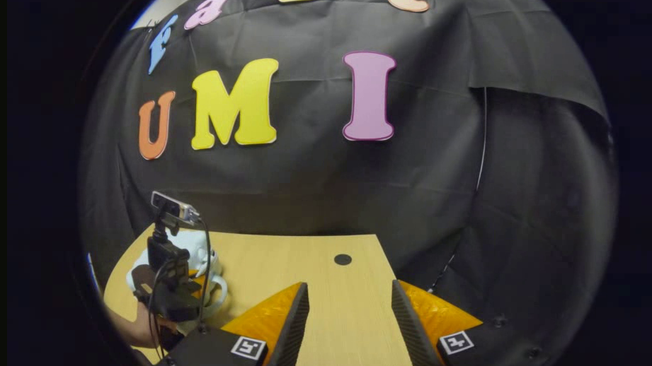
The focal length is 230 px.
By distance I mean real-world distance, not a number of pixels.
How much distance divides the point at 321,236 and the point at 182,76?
892 millimetres

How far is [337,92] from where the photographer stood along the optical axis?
0.715m

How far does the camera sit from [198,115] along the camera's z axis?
2.369 ft

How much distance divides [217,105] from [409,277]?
1.136 meters

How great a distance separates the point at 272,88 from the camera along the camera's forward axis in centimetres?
71.3

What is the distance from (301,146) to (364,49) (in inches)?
17.66

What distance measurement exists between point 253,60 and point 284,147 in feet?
1.262

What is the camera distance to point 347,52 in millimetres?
683

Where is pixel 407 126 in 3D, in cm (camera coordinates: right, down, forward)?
(27.9, -23.1, 76.1)

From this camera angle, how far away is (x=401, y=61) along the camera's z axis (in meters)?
0.691

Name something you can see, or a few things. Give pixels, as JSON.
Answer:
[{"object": "suitcase", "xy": [205, 252]}]

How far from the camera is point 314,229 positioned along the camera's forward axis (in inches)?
32.79

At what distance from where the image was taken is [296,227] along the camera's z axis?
0.827 m

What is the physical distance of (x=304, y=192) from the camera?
0.797 meters

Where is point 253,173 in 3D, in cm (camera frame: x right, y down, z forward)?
(-24.6, -4.2, 77.3)
